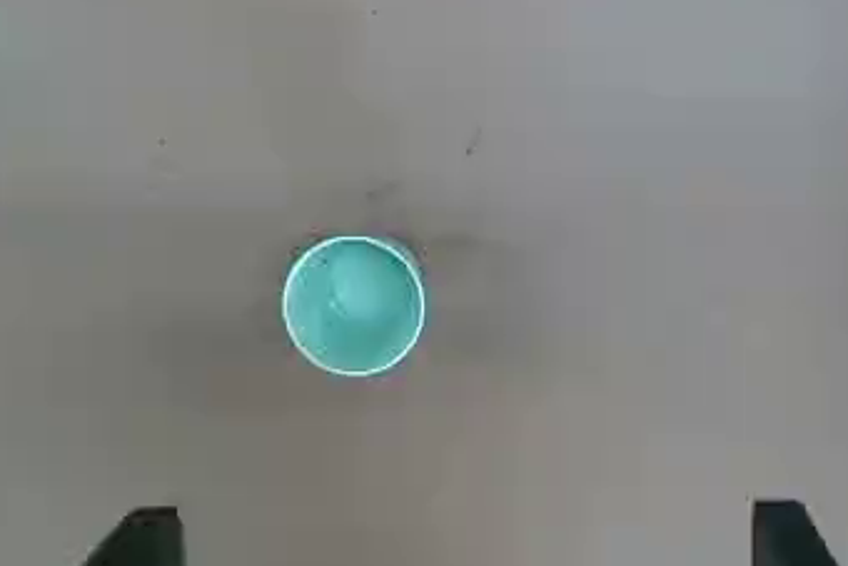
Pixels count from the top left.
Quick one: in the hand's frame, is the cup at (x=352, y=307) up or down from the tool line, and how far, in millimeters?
down 77 millimeters
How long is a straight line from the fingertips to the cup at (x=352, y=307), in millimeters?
440 millimeters
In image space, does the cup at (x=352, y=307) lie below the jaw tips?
no
